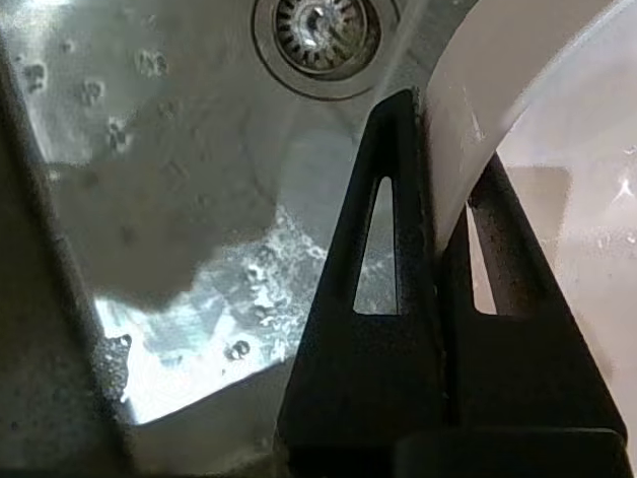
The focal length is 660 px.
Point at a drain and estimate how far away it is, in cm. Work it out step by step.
Pixel: (323, 8)
Opposite edges: (255, 3), (383, 49)
Size in the image = √((383 - 255)² + (49 - 3)²) = 136 px
True size ≈ 10.7 cm
Depth = focal length × true size / size in the image = 660 × 10.7 / 136 = 51.9 cm
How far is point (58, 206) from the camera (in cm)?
46.0
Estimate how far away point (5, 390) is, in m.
0.305
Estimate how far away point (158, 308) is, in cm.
45.4
